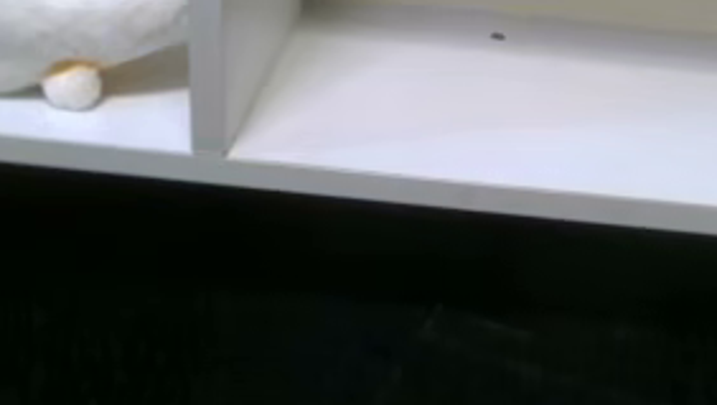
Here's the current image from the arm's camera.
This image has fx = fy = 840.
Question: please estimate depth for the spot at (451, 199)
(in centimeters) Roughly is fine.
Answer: 31 centimeters

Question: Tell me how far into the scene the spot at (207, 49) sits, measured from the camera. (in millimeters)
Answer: 289 millimeters

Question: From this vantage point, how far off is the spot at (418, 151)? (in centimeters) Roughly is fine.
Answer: 33 centimeters

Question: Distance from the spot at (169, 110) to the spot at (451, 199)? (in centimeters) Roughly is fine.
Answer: 12 centimeters

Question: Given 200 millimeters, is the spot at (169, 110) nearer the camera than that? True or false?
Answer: false

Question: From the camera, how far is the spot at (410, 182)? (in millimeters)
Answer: 311 millimeters

